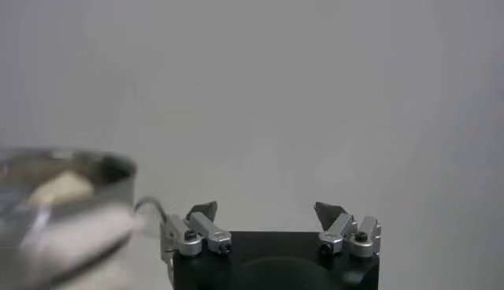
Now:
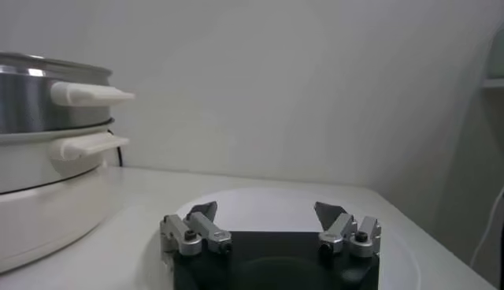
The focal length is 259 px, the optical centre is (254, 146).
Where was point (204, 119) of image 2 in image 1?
[257, 203]
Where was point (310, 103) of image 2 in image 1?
[401, 198]
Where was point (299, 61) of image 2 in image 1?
[386, 142]
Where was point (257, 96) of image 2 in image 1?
[325, 182]
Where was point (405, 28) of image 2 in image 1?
out of view
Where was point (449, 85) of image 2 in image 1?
out of view
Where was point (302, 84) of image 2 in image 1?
[390, 172]
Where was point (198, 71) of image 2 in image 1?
[253, 147]
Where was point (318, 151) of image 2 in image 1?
[412, 265]
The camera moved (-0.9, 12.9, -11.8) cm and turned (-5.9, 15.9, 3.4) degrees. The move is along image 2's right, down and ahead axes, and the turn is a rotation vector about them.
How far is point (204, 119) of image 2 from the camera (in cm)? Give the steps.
Match in image 1: (257, 203)
Lens distortion: small
Corrected for the turn = (257, 203) rotated by (5.9, -15.9, -3.4) degrees = (187, 179)
Disparity in y = 179 − 119 = 60 px
Pixels from centre = 179 − 146 = 33 px
Depth = (focal length × move down − pixels from centre × move ahead) ÷ disparity = (259 × 12.9 − 33 × (-11.8)) ÷ 60 = (3341.1 − (-389.4)) ÷ 60 = 3730.5 ÷ 60 = 62.2 cm
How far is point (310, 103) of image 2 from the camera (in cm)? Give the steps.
Match in image 1: (401, 198)
Lens distortion: small
Corrected for the turn = (401, 198) rotated by (5.9, -15.9, -3.4) degrees = (317, 161)
Disparity in y = 161 − 103 = 58 px
Pixels from centre = 161 − 146 = 15 px
Depth = (focal length × move down − pixels from centre × move ahead) ÷ disparity = (259 × 12.9 − 15 × (-11.8)) ÷ 58 = (3341.1 − (-177)) ÷ 58 = 3518.1 ÷ 58 = 60.7 cm
